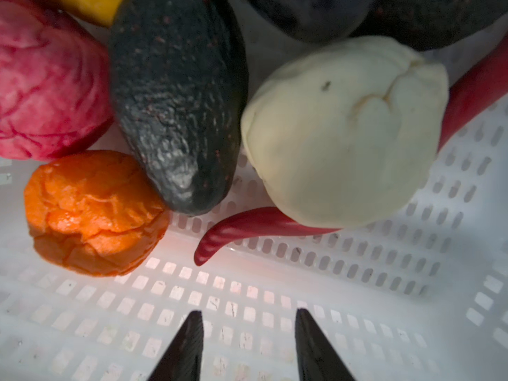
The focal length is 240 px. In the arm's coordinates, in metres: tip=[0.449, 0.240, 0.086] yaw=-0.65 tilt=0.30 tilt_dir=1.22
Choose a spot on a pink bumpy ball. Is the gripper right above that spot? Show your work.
Pink bumpy ball: at (4, 67)
Going straight down, the gripper lands at: (252, 247)
Error right in the image: about -0.086 m
Error up in the image: about 0.092 m
Image right, in the arm's axes = (cos(yaw), sin(yaw)) = (cos(-0.65), sin(-0.65)) = (0.796, -0.605)
Image up, in the arm's axes = (-sin(yaw), cos(yaw)) = (0.605, 0.796)
Move = error right * image right + error up * image up = -0.086 * (0.796, -0.605) + 0.092 * (0.605, 0.796) = (-0.013, 0.125) m
New position = tip + move = (0.449, 0.240) + (-0.013, 0.125) = (0.436, 0.365) m
Distance to move = sqrt((-0.013)^2 + 0.125^2) = 0.126 m
Lined up (within 0.02 m)? 0.126 >= 0.02, so no
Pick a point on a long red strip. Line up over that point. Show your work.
Long red strip: at (246, 229)
Going straight down, the gripper lands at: (252, 247)
Error right in the image: about -0.002 m
Error up in the image: about 0.017 m
Image right, in the arm's axes = (cos(yaw), sin(yaw)) = (cos(-0.65), sin(-0.65)) = (0.796, -0.605)
Image up, in the arm's axes = (-sin(yaw), cos(yaw)) = (0.605, 0.796)
Move = error right * image right + error up * image up = -0.002 * (0.796, -0.605) + 0.017 * (0.605, 0.796) = (0.009, 0.015) m
New position = tip + move = (0.449, 0.240) + (0.009, 0.015) = (0.458, 0.255) m
Distance to move = sqrt(0.009^2 + 0.015^2) = 0.017 m
Lined up to begin with (within 0.02 m)? 0.017 < 0.02, so yes
